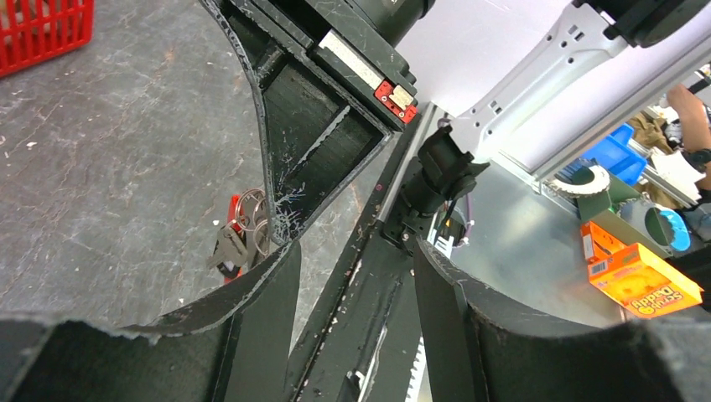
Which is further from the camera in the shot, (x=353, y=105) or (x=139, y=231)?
(x=139, y=231)

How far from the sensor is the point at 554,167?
2.560 ft

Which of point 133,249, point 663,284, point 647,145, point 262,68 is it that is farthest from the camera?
point 647,145

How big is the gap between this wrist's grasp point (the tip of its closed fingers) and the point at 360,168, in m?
0.040

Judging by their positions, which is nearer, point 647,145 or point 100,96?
point 100,96

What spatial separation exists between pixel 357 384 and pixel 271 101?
0.334 m

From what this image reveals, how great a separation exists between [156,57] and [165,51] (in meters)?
0.021

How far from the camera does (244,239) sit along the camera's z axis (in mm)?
206

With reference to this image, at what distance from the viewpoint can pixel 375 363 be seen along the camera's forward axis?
411mm

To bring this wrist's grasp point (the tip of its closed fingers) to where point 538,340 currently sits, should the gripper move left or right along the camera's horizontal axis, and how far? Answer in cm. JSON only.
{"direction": "right", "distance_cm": 2.5}

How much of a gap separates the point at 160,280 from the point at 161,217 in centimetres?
7.5

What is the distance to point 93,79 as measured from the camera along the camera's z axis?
45.6cm

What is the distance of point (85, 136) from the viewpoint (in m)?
0.412

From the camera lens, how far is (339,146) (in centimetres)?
17.2

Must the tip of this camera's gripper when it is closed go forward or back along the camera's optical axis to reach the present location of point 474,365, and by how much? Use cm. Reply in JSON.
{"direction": "back", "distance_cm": 7.7}

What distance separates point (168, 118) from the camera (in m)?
0.475

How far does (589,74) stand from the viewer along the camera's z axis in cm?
64.9

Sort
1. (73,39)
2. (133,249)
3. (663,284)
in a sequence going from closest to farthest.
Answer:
(133,249), (73,39), (663,284)

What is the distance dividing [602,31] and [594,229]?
52.2cm

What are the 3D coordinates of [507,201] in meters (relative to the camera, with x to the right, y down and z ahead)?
(0.292, -0.001, 0.721)

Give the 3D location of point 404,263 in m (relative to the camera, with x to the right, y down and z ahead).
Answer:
(0.061, 0.088, 0.515)

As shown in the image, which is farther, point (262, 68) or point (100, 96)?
point (100, 96)

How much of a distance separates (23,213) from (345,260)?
34.0cm

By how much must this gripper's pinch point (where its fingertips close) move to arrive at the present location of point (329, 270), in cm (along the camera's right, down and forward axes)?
(-3.8, 6.9, 30.8)

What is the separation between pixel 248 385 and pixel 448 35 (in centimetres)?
73.6

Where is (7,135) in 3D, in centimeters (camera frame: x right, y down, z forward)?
(-37.0, -7.0, 37.5)

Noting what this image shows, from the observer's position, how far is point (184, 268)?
1.251 feet
